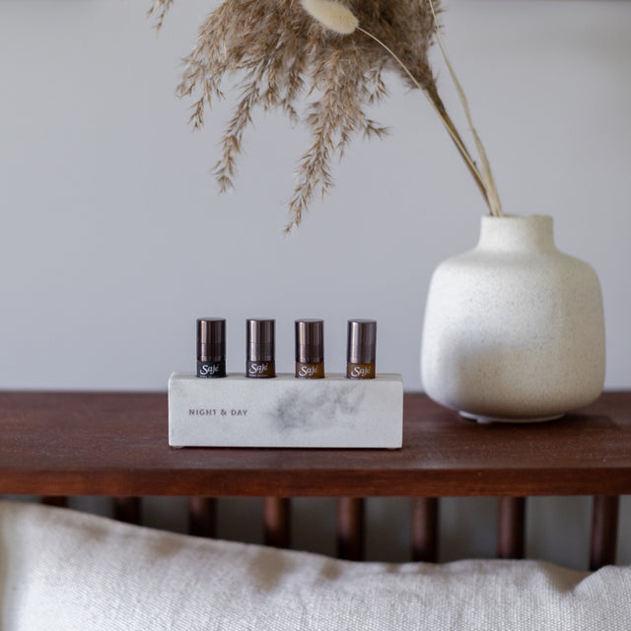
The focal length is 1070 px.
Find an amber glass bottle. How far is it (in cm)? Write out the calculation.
Position in the image: (361, 349)
Opposite edges: (359, 378), (363, 319)
Span in pixels = sqrt((363 - 359)^2 + (378 - 319)^2) = 59 px
Physical span ≈ 3.9 cm
Depth = focal length * physical span / span in pixels = 1070 * 3.9 / 59 = 70.7 cm
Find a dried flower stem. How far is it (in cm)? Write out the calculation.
Position in the image: (441, 115)
Opposite edges: (360, 27), (488, 202)
Span in pixels = sqrt((488 - 360)^2 + (202 - 27)^2) = 217 px
Physical span ≈ 15.2 cm
Depth = focal length * physical span / span in pixels = 1070 * 15.2 / 217 = 74.9 cm
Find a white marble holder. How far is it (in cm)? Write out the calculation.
Position in the image: (285, 412)
Opposite edges: (169, 410), (401, 412)
Span in pixels = sqrt((401 - 169)^2 + (412 - 410)^2) = 232 px
Physical span ≈ 15.5 cm
Depth = focal length * physical span / span in pixels = 1070 * 15.5 / 232 = 71.5 cm
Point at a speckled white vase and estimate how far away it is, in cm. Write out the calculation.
Position in the image: (514, 327)
Opposite edges: (504, 420), (524, 217)
Span in pixels = sqrt((524 - 504)^2 + (420 - 217)^2) = 204 px
Physical span ≈ 14.2 cm
Depth = focal length * physical span / span in pixels = 1070 * 14.2 / 204 = 74.5 cm
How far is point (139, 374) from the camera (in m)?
0.888
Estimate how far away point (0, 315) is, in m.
0.878
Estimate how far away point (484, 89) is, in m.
0.857
